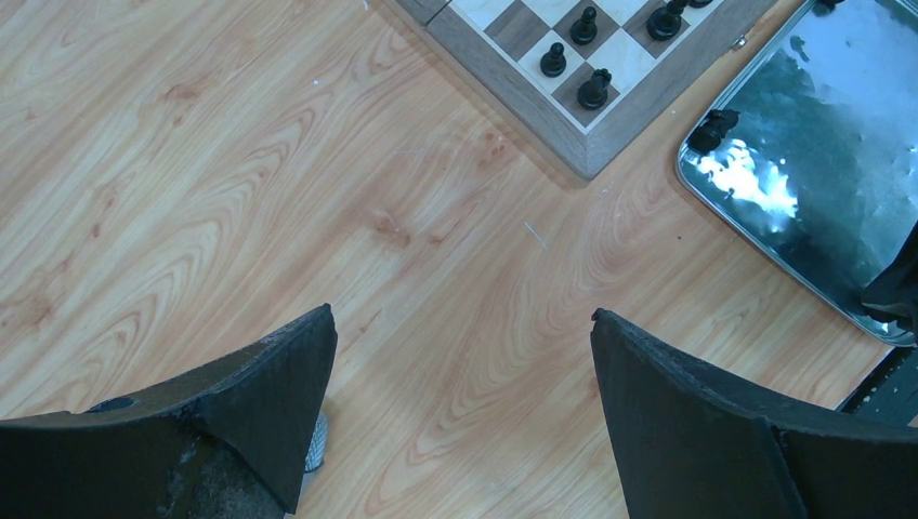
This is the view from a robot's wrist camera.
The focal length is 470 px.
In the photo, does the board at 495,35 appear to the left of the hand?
Nope

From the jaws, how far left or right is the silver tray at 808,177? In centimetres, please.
21.7 centimetres to the right

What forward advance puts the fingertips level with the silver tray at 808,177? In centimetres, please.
Approximately 14.8 centimetres

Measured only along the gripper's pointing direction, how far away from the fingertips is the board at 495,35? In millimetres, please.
Approximately 215 millimetres

